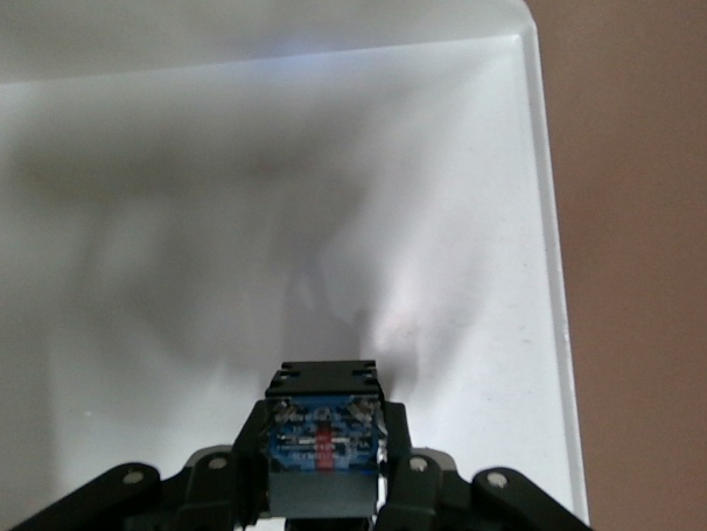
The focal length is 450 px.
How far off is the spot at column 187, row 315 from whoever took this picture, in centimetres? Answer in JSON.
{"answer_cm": 20.3}

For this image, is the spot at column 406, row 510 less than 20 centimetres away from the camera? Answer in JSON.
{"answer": true}

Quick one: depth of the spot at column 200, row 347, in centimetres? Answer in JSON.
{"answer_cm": 20.3}

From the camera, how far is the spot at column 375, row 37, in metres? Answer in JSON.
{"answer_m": 0.200}

